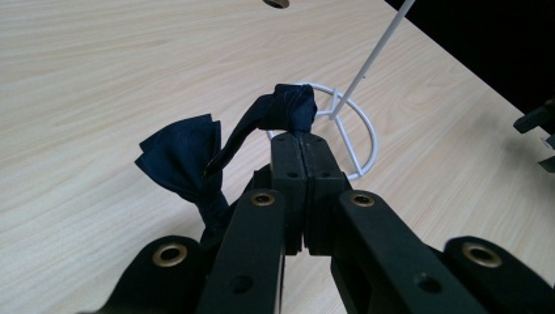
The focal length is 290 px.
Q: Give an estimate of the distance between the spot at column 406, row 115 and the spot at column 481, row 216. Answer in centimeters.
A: I'd say 15.4 cm.
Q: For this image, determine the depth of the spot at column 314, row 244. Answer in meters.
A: 0.088 m or so.
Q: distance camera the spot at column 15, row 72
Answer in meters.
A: It's about 0.256 m away.
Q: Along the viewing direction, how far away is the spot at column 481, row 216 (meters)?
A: It's 0.335 m away.
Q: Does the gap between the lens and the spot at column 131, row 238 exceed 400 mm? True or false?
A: False.
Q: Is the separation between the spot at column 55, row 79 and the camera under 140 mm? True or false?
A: False.
